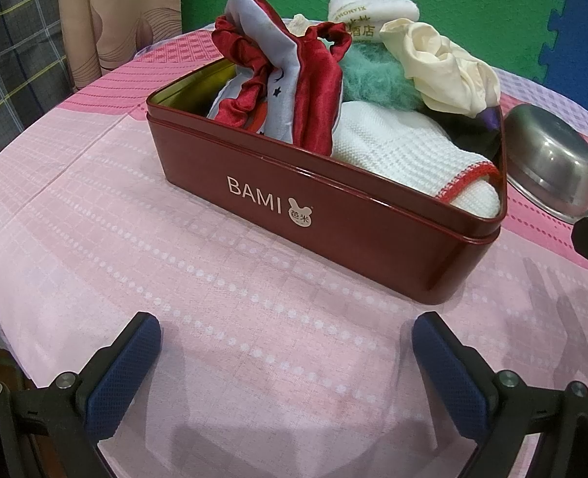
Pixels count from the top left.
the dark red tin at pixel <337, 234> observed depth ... 0.117 meters.
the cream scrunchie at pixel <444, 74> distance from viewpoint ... 0.111 meters.
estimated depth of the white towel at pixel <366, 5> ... 0.143 meters.
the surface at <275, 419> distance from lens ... 0.090 meters.
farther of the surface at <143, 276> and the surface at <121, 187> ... The surface at <121, 187>.
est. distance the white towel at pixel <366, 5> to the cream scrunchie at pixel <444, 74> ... 0.081 meters.
